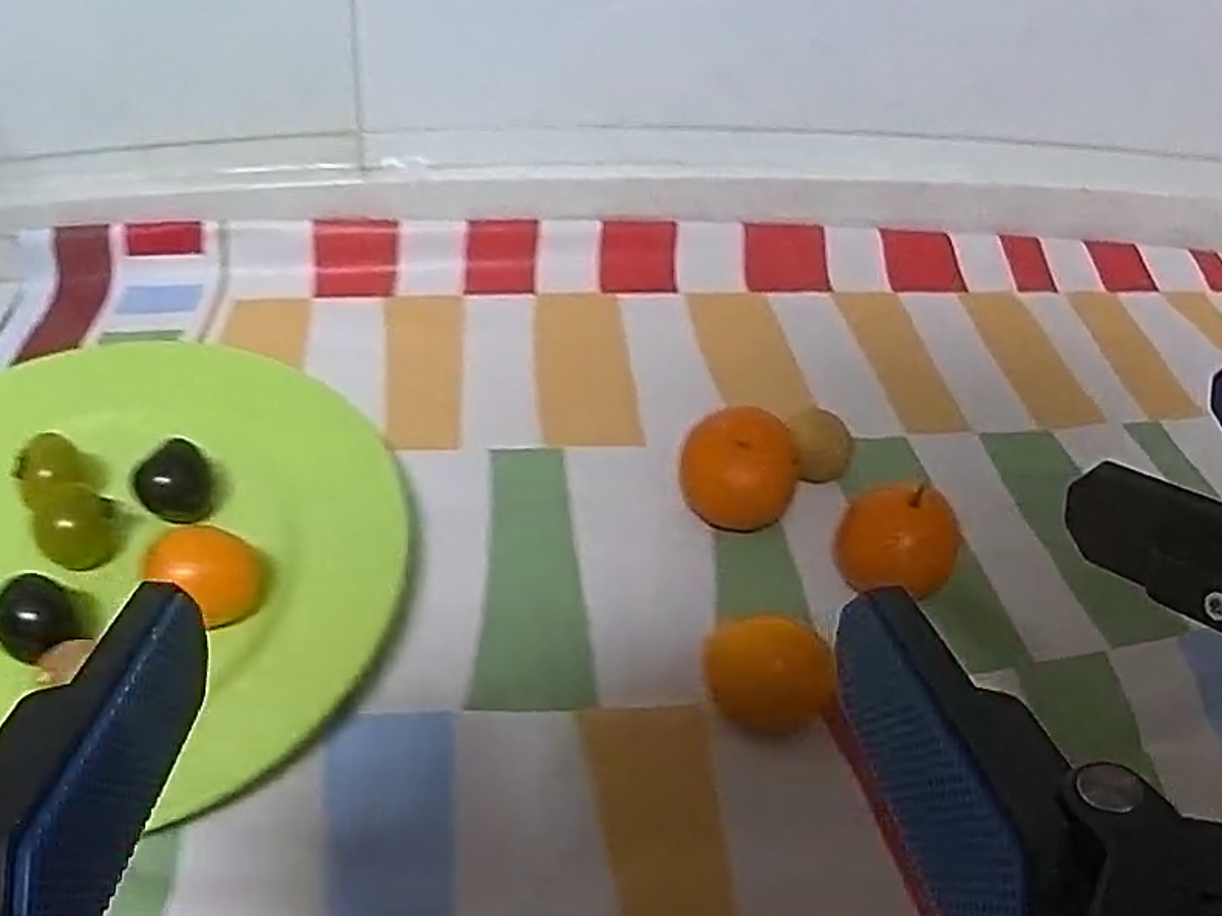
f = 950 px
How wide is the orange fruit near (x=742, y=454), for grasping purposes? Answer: Side to side, the width of the orange fruit near (x=742, y=454) is about 0.039 meters.
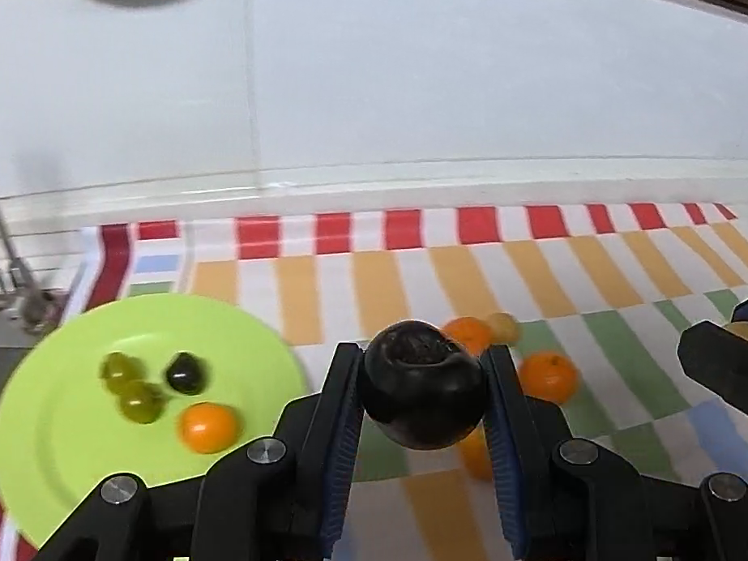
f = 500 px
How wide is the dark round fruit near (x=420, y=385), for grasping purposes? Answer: Side to side, the width of the dark round fruit near (x=420, y=385) is about 0.030 meters.
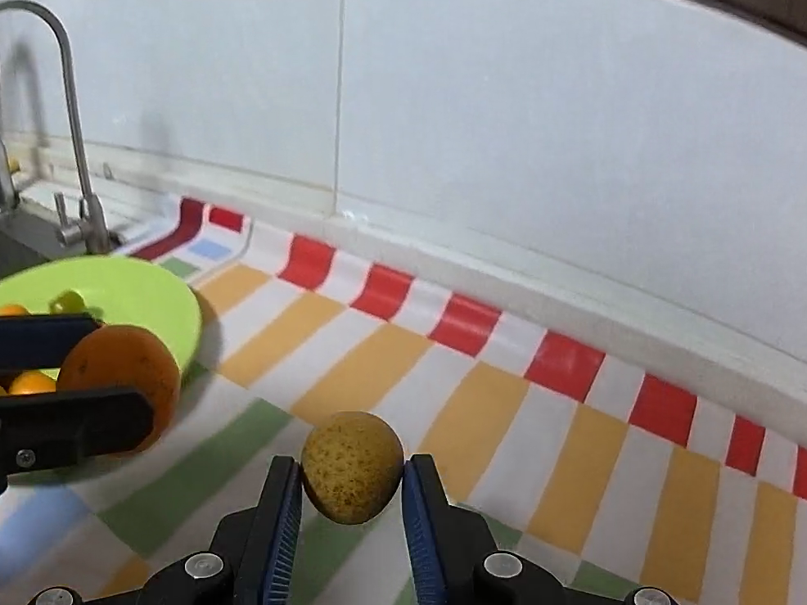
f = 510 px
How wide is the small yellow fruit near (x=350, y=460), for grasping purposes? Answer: Side to side, the width of the small yellow fruit near (x=350, y=460) is about 0.025 meters.
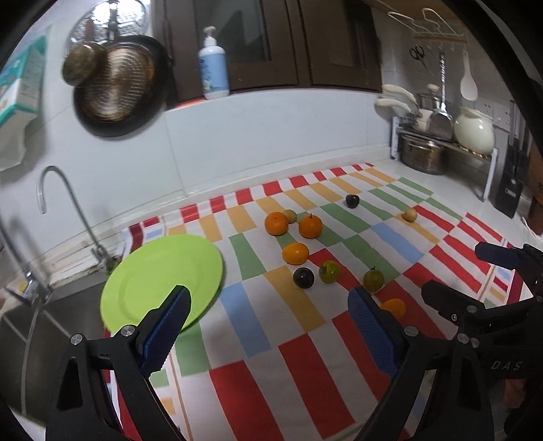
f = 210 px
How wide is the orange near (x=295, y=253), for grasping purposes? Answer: Side to side, the width of the orange near (x=295, y=253) is about 0.038 meters.
